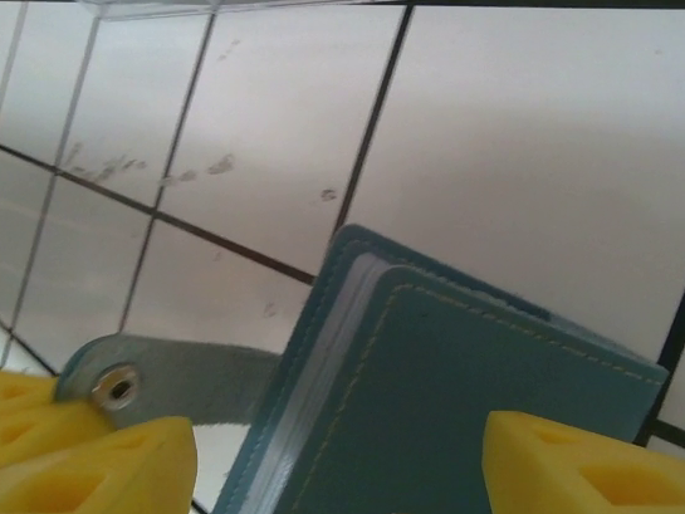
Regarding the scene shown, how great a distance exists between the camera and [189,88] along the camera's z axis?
221mm

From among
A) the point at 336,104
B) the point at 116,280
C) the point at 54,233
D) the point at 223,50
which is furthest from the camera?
the point at 54,233

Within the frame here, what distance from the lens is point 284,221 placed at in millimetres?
183

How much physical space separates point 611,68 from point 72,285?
0.255 metres

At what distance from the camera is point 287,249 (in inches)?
7.11

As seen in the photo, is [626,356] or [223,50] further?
[223,50]

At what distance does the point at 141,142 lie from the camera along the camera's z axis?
236 millimetres

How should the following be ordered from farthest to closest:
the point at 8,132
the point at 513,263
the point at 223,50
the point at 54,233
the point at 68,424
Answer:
the point at 8,132 > the point at 54,233 > the point at 223,50 > the point at 513,263 > the point at 68,424

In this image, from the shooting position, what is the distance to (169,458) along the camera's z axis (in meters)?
0.080

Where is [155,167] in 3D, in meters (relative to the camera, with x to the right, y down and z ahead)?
(-0.087, -0.042, 0.228)

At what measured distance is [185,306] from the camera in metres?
0.207

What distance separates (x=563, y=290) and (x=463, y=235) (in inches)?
1.23

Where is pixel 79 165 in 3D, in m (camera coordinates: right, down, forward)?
(-0.143, -0.050, 0.264)

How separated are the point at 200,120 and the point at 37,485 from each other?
6.86 inches

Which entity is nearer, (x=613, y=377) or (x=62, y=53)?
(x=613, y=377)

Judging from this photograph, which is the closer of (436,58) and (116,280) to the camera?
(436,58)

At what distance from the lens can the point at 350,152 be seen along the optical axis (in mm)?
171

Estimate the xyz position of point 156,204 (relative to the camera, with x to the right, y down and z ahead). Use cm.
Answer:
(-8.5, -2.4, 22.5)

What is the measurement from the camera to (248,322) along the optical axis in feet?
0.613

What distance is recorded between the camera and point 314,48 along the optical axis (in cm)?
18.4

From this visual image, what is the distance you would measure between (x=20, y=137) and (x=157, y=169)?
14.7 cm

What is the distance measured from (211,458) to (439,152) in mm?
140

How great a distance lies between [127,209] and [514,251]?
0.597 feet
